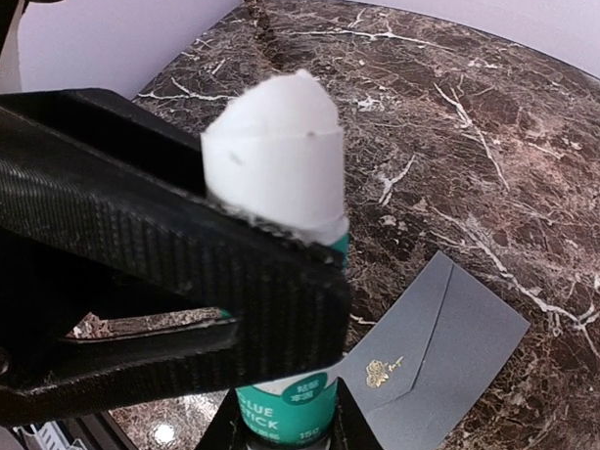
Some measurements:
**In three-dimensional space, how far apart are the spot at pixel x=96, y=64 and the spot at pixel x=218, y=63, in millimetres? Number only.**
220

**Which sits further from the lens, the spot at pixel x=272, y=417 or the spot at pixel x=400, y=282?**
spot at pixel x=400, y=282

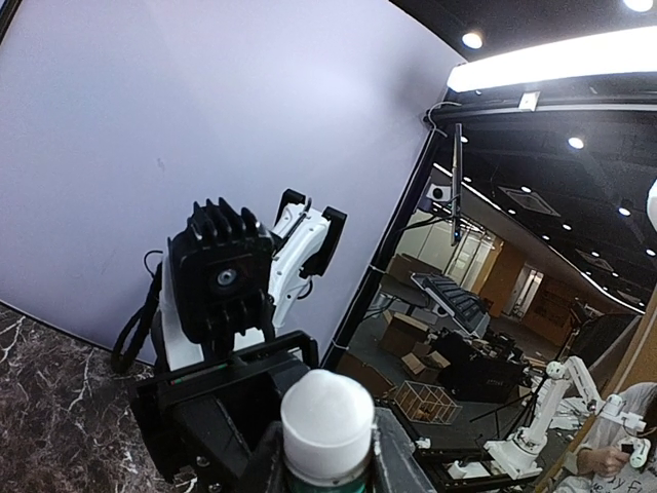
**In three-dimensional space, how far apart are the spot at pixel x=253, y=257 and the spot at pixel x=82, y=144, in millimetres? Number only.**
668

**Which sits further from the lens, the spot at pixel x=291, y=72 or the spot at pixel x=218, y=448?**
spot at pixel x=291, y=72

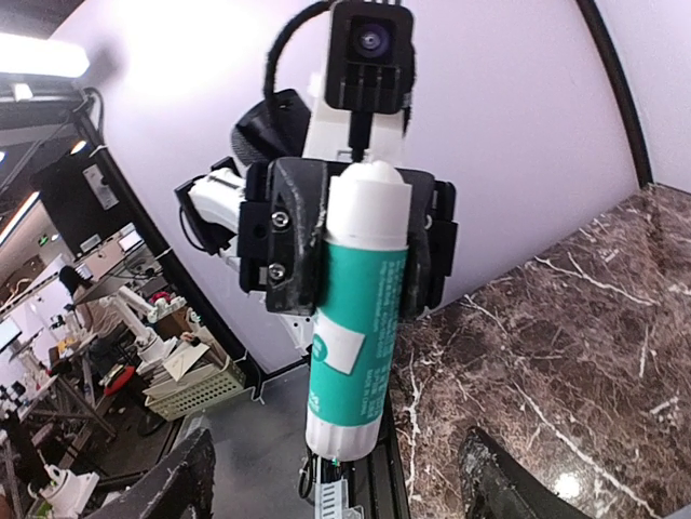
**In three-dimensional space, how far apart are the spot at pixel x=371, y=197 and the spot at pixel x=145, y=350, in millimetres? Number only.**
1338

**Which sits further from the lens, the spot at pixel x=329, y=291 or the spot at pixel x=610, y=346?**
spot at pixel x=610, y=346

